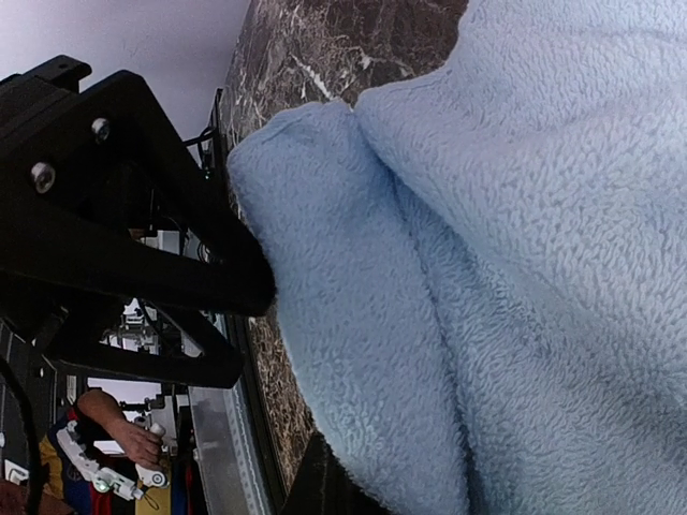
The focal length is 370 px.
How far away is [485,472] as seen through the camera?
0.072 metres

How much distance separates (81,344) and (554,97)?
0.159m

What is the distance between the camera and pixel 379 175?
0.285 ft

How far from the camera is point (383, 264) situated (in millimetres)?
80

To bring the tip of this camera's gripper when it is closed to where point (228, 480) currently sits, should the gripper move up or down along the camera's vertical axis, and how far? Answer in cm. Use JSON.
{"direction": "down", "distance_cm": 20.9}

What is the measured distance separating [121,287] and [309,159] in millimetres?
52

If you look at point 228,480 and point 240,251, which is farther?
point 228,480

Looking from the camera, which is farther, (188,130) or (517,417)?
(188,130)

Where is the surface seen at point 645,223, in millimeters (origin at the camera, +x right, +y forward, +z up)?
(49, 44, 5)

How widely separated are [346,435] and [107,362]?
0.305ft

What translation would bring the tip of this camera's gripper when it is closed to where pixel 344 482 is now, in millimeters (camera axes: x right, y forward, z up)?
(2, -29, 7)

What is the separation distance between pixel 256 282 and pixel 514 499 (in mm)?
84

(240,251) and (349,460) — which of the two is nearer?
(349,460)

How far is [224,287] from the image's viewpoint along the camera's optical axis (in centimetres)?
8.7

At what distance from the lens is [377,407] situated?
69 millimetres

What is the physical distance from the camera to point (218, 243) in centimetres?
9.1

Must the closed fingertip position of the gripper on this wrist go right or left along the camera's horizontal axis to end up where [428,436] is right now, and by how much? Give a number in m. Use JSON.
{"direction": "right", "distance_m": 0.019}

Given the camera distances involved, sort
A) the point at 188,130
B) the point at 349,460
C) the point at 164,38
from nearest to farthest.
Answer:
the point at 349,460, the point at 164,38, the point at 188,130

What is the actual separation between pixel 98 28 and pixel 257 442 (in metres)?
0.581

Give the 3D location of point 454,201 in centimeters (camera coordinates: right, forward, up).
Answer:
(2.5, 7.2, 1.2)

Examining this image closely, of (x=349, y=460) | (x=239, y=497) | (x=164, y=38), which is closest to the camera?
(x=349, y=460)

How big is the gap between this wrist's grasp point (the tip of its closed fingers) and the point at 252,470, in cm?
22.6

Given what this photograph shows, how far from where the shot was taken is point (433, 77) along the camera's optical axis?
88mm

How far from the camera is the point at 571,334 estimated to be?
0.058 metres

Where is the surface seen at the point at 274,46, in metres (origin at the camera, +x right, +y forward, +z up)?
(-0.051, 0.276, 0.181)

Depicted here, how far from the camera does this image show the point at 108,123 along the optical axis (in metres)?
0.078

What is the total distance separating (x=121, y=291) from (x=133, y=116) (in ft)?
0.152
